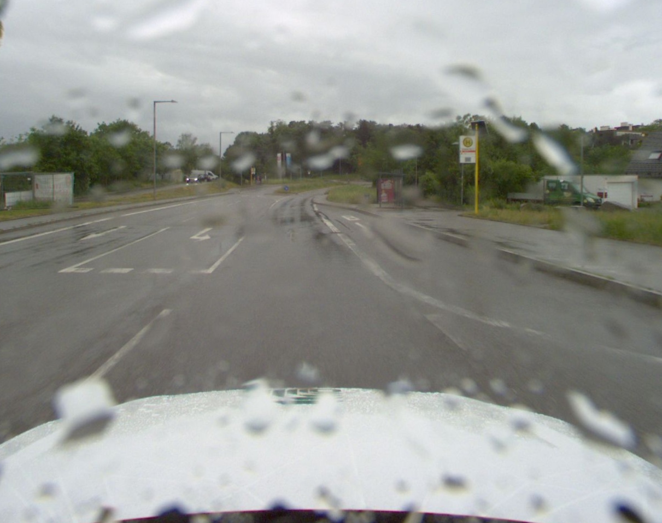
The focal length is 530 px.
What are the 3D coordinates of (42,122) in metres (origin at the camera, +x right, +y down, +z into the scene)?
(-24.19, -11.44, 41.54)

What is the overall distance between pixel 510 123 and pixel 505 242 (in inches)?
2330

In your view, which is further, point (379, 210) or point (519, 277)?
point (379, 210)

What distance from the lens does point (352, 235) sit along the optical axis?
50.1 feet

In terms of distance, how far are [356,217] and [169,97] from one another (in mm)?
26197

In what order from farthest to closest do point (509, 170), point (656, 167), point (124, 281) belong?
point (656, 167) → point (509, 170) → point (124, 281)

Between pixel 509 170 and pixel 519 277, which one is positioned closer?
pixel 519 277

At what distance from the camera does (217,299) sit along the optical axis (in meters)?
6.89

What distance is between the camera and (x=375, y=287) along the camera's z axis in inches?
301

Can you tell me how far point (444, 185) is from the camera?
150 ft

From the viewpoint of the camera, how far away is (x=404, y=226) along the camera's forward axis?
18.0m

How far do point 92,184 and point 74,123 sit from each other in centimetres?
694

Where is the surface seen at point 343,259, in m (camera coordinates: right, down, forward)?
(0.19, -0.07, 10.46)

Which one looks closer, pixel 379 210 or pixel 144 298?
pixel 144 298

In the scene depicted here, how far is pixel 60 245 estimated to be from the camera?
1228 cm

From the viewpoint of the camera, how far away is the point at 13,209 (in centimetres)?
2168

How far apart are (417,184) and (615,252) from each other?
1921 inches

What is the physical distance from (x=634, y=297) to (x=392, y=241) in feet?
23.6

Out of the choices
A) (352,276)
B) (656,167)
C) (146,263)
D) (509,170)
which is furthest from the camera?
(656,167)

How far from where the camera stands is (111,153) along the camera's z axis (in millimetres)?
54907

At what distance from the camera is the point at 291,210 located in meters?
69.9

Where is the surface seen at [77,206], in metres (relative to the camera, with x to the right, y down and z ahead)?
(-12.64, -2.69, 25.38)

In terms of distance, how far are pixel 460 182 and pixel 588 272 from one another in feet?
103
